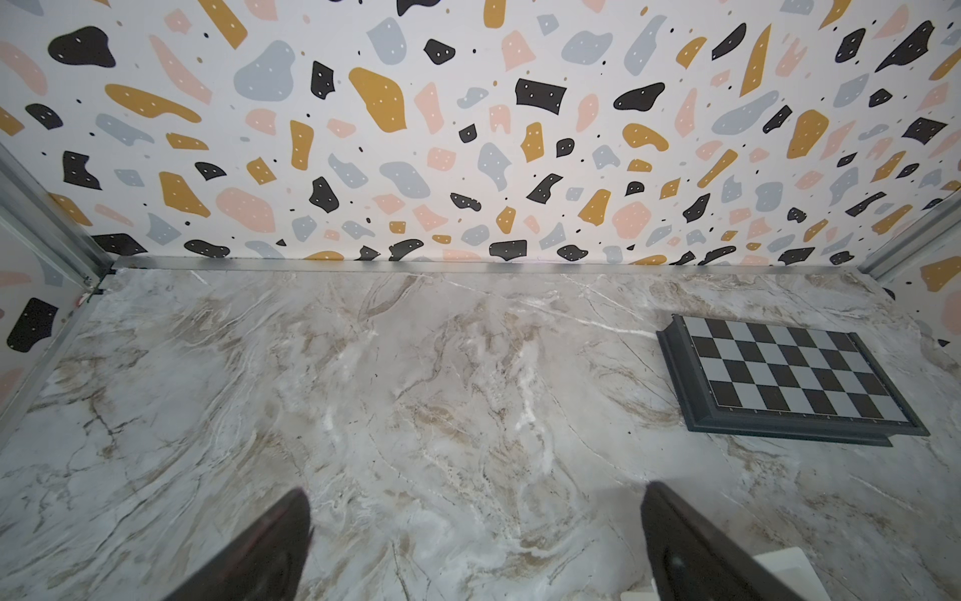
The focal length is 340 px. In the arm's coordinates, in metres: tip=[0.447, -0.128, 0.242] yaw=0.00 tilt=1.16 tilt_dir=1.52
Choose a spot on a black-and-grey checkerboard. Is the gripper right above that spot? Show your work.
Black-and-grey checkerboard: pixel (789, 379)
Going straight down, the gripper lands at: (440, 569)
Offset right in the image ≈ 0.376 m
Offset up in the image ≈ 0.160 m
Image right, in the arm's axes = (cos(yaw), sin(yaw)) = (cos(0.00), sin(0.00)) = (1.000, 0.000)
Image up, in the arm's axes = (-sin(yaw), cos(yaw)) = (0.000, 1.000)
Move = offset right · image right + offset up · image up = 0.376 · (1.000, 0.000) + 0.160 · (0.000, 1.000) = (0.376, 0.160) m
New position = tip + move = (0.447, -0.128) + (0.376, 0.160) = (0.823, 0.032) m
Distance to move = √(0.376² + 0.160²) = 0.409 m
Lined up (within 0.02 m)? 0.409 ≥ 0.02, so no
